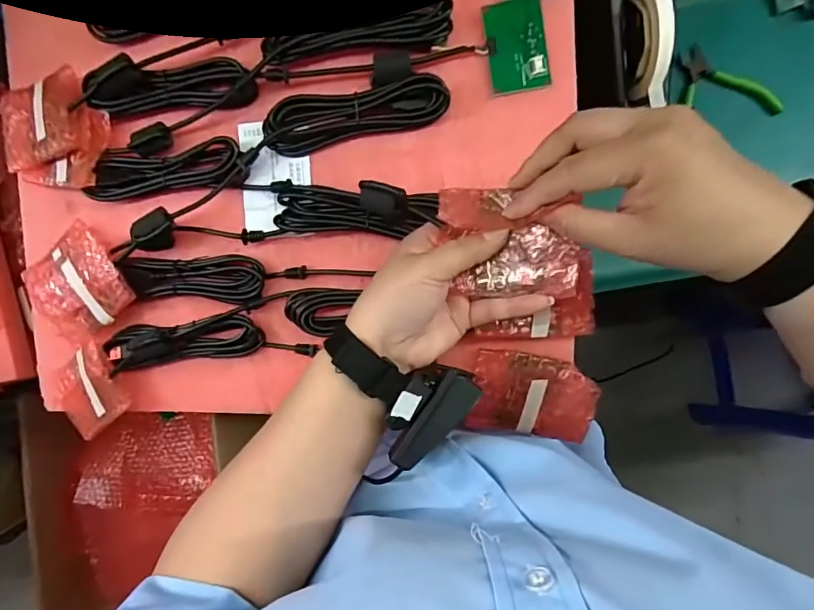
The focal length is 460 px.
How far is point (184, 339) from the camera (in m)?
0.38
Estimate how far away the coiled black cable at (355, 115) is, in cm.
36.7
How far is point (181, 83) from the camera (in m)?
0.37
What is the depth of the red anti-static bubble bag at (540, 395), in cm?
37.7
